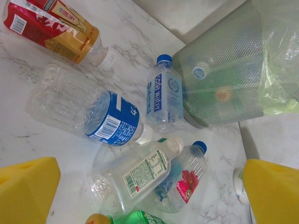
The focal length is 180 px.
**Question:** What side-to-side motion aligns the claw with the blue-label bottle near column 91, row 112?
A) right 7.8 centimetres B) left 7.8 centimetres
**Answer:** B

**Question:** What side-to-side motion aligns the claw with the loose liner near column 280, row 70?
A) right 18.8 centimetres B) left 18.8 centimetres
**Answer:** A

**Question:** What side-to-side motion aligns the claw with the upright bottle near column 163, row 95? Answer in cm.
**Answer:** right 2.0 centimetres

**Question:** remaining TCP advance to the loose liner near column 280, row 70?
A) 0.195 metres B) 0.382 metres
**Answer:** A

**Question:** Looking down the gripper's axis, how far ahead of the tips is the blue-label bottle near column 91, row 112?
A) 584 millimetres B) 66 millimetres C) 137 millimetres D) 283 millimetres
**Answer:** C

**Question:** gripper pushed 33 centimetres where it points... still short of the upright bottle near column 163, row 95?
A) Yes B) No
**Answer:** B

